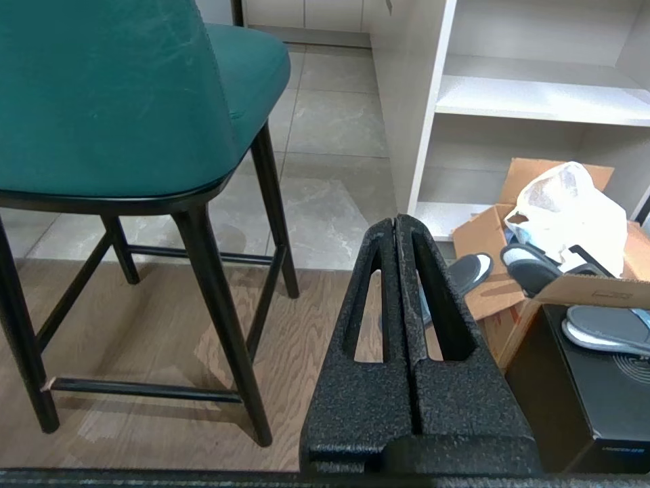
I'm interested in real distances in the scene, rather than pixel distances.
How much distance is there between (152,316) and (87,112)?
2.446 ft

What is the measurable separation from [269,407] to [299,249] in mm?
467

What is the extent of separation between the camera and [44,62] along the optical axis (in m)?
0.341

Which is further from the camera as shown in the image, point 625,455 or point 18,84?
point 625,455

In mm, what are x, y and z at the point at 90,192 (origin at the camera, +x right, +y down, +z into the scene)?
(-227, -50, 446)

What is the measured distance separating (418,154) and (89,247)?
88.4 cm

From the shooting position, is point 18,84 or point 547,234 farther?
point 547,234

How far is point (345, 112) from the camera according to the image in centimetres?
189.1

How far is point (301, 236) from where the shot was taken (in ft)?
4.139

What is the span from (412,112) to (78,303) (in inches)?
35.60

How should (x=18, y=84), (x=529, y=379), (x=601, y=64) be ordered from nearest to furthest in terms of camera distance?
(x=18, y=84), (x=529, y=379), (x=601, y=64)

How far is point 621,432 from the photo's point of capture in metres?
0.572

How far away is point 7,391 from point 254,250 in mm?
594

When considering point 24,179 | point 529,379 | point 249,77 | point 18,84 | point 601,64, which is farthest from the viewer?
point 601,64

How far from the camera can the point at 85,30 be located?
1.066ft

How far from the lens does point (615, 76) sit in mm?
1040

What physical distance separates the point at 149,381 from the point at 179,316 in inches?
6.52

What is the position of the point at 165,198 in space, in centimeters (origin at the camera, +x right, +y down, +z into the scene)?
(-16.3, -4.6, 46.7)

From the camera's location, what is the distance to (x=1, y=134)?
39.3 cm

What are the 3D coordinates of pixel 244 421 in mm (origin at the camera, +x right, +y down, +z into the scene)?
(-152, 340, 851)

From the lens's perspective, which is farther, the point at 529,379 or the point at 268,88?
the point at 529,379

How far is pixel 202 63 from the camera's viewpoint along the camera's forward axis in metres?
0.390

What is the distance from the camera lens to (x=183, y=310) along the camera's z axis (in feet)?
3.452
